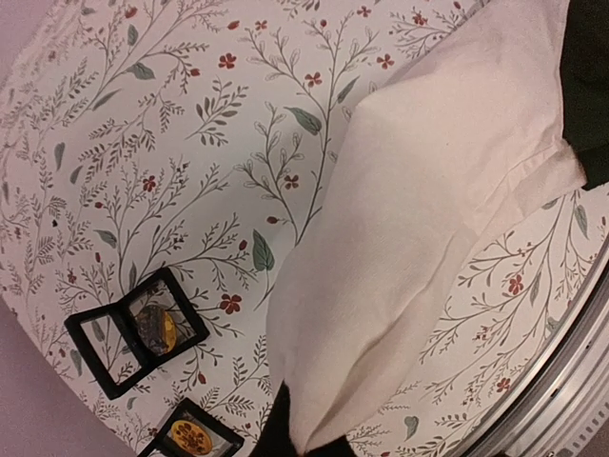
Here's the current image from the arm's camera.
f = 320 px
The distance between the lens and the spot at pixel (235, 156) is 254 millimeters.
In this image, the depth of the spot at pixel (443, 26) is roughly 232 millimeters.
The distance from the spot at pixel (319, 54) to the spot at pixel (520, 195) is 199 millimeters.
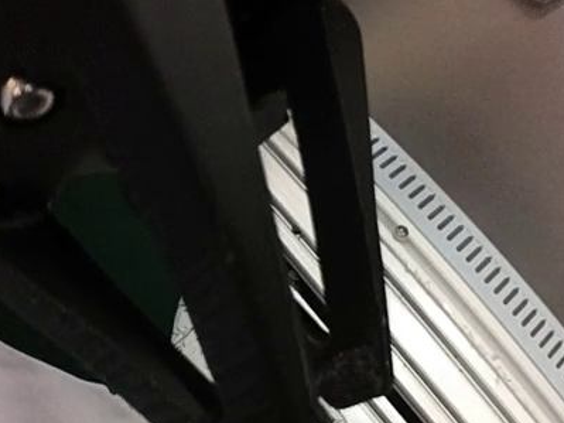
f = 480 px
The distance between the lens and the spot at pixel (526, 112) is 402 millimeters.
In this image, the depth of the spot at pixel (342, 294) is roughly 86 millimeters.
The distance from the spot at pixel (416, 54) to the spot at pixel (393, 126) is 90 millimeters.
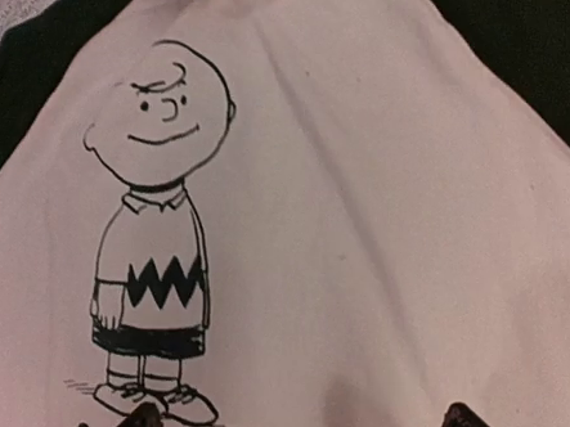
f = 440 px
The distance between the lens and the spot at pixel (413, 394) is 160 millimeters.
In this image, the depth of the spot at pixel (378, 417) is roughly 163 millimeters.
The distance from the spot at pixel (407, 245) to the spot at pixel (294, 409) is 86 millimeters.
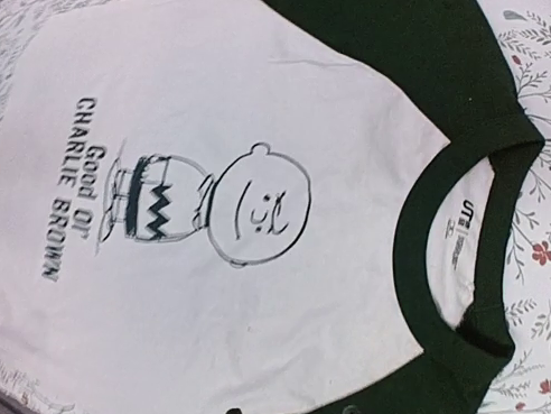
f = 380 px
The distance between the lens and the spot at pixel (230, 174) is 323 millimeters.
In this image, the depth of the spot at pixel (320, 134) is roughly 304 millimeters.
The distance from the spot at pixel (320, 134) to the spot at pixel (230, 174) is 83 millimeters.
